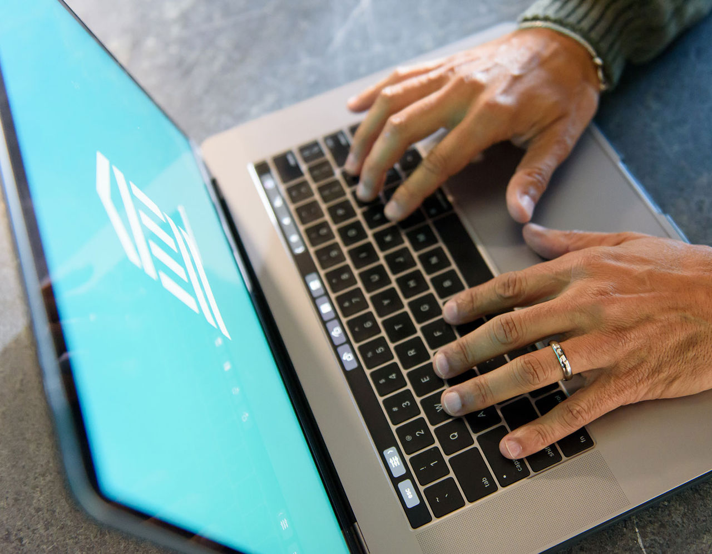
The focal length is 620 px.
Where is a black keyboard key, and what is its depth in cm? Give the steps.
Pixel: (463, 250)
Edges: (443, 217), (483, 282)
Size in pixels = sqrt((483 - 443)^2 + (282 - 217)^2) = 76 px
Physical size ≈ 4.9 cm
Depth = focal length * physical size / size in pixels = 620 * 4.9 / 76 = 40.0 cm
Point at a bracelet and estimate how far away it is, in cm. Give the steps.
Pixel: (580, 41)
Edges: (522, 21), (610, 85)
Size in pixels = sqrt((610 - 522)^2 + (85 - 21)^2) = 109 px
Physical size ≈ 7.7 cm
Depth = focal length * physical size / size in pixels = 620 * 7.7 / 109 = 43.8 cm
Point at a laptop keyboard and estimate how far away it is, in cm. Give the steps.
Pixel: (402, 325)
Edges: (308, 142), (488, 493)
Size in pixels = sqrt((488 - 308)^2 + (493 - 142)^2) = 394 px
Physical size ≈ 24.3 cm
Depth = focal length * physical size / size in pixels = 620 * 24.3 / 394 = 38.2 cm
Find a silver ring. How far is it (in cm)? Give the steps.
Pixel: (562, 360)
Edges: (553, 341), (570, 379)
Size in pixels = sqrt((570 - 553)^2 + (379 - 341)^2) = 42 px
Physical size ≈ 2.3 cm
Depth = focal length * physical size / size in pixels = 620 * 2.3 / 42 = 34.0 cm
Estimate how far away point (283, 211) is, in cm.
42.2
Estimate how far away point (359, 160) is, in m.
0.427
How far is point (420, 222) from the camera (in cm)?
41.2
